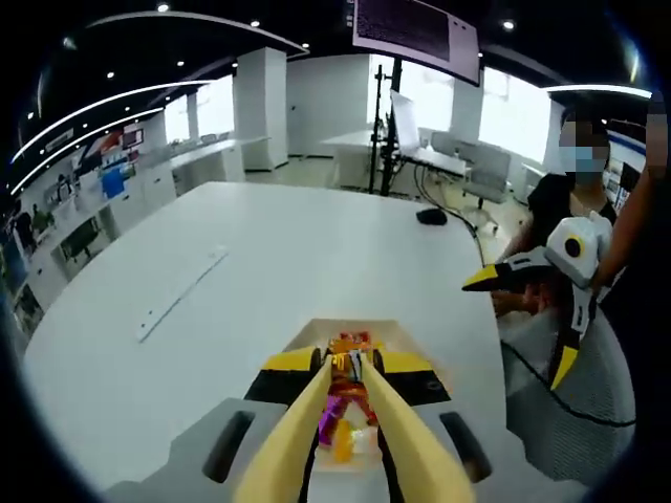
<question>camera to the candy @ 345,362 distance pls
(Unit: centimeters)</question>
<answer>10.6 cm</answer>
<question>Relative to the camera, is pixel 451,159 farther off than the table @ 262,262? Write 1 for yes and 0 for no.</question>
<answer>1</answer>
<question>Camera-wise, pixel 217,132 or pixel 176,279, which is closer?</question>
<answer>Pixel 176,279</answer>
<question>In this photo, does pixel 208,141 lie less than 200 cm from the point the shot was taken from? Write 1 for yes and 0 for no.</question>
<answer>0</answer>
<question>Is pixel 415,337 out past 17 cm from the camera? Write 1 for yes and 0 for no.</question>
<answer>1</answer>
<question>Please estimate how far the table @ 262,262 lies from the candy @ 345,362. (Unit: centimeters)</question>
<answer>37.7 cm</answer>
